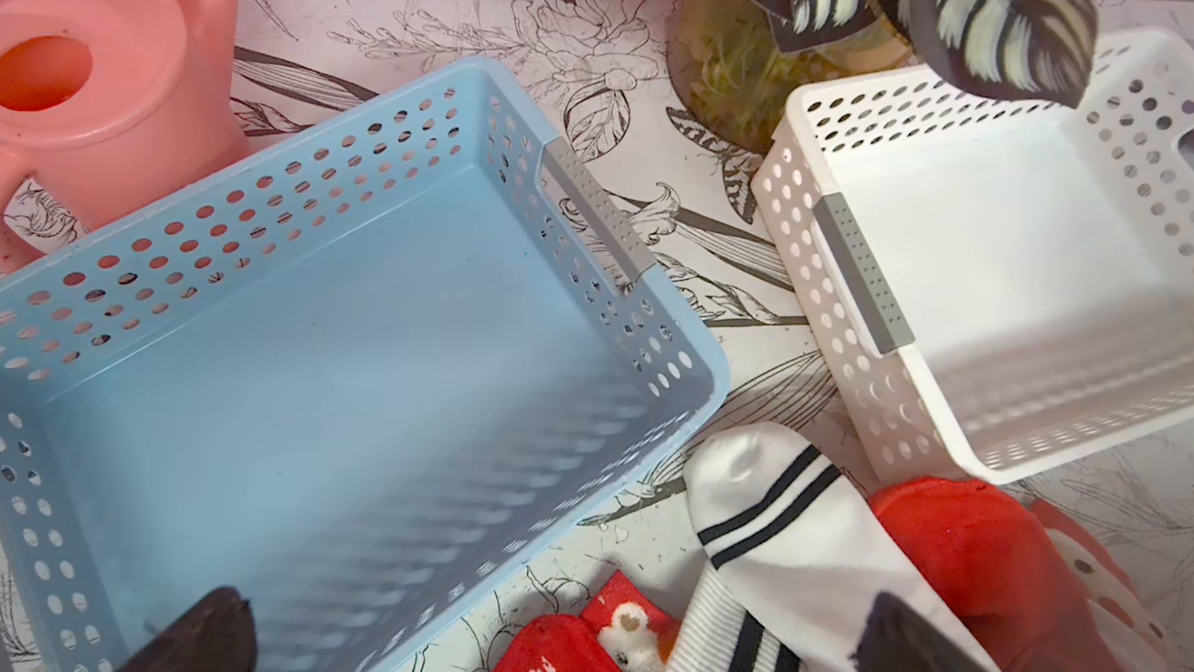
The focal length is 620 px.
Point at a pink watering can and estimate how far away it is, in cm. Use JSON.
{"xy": [89, 66], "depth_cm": 27.2}
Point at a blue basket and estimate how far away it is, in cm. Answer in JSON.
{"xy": [326, 382], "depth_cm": 33.5}
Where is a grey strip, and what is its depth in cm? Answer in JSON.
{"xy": [838, 233], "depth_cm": 31.3}
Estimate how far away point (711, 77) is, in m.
0.41
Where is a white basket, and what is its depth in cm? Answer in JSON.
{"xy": [1039, 298], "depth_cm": 40.6}
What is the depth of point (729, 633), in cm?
28.7
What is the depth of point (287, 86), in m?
0.41
